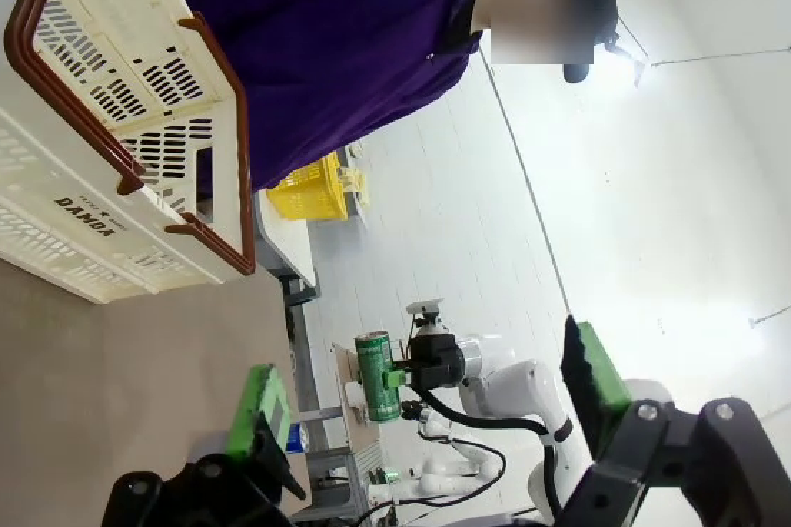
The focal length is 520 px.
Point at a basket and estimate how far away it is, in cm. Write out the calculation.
Pixel: (309, 194)
Endpoints: (269, 197), (341, 185)
Size in pixels = √((341 − 269)² + (197 − 185)²) = 73 px
Real size ≈ 21.1 cm
Depth = focal length × real size / size in pixels = 520 × 21.1 / 73 = 150.3 cm
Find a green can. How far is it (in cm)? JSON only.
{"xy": [374, 347], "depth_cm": 74.7}
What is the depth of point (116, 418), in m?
0.52
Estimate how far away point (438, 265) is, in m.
4.64
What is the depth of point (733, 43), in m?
4.25
